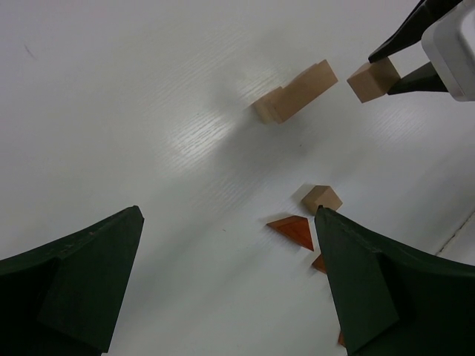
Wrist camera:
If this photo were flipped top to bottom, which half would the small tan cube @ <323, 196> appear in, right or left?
Right

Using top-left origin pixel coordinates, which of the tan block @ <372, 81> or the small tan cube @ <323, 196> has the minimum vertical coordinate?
The tan block

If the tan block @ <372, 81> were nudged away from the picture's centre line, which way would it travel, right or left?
Right

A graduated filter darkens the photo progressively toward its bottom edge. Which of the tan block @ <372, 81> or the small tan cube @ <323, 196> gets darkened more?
The small tan cube

